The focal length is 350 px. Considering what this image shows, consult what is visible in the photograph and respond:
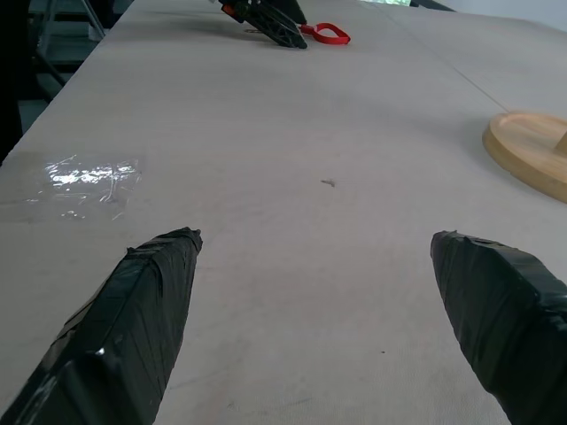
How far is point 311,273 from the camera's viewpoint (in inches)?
6.51

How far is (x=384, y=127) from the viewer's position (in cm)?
28.1

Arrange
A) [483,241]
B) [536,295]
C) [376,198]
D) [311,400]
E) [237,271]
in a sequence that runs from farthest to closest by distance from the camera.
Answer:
[376,198] → [237,271] → [311,400] → [483,241] → [536,295]

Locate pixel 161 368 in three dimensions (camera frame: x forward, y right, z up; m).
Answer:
(0.073, -0.025, -0.033)

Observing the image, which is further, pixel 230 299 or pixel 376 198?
pixel 376 198

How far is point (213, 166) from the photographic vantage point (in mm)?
216

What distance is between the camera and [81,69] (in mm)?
298

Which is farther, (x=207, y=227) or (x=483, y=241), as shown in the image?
(x=207, y=227)

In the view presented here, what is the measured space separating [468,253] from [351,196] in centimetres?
13.0

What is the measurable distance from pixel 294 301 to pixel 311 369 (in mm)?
30

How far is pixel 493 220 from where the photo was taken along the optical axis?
0.696 feet

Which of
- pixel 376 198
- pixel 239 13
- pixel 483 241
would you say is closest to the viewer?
pixel 483 241

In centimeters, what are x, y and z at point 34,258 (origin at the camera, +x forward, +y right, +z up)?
(15.0, -10.6, -2.0)

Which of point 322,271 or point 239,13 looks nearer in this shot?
point 322,271

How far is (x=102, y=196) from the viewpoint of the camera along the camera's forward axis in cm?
18.5

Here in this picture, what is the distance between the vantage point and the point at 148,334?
67mm

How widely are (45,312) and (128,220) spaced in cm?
5.7

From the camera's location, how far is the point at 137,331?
0.064 metres

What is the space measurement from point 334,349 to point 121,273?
97 millimetres

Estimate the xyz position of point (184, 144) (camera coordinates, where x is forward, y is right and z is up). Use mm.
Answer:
(229, -61, 44)

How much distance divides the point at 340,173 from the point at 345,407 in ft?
0.468

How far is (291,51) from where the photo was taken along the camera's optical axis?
0.381m
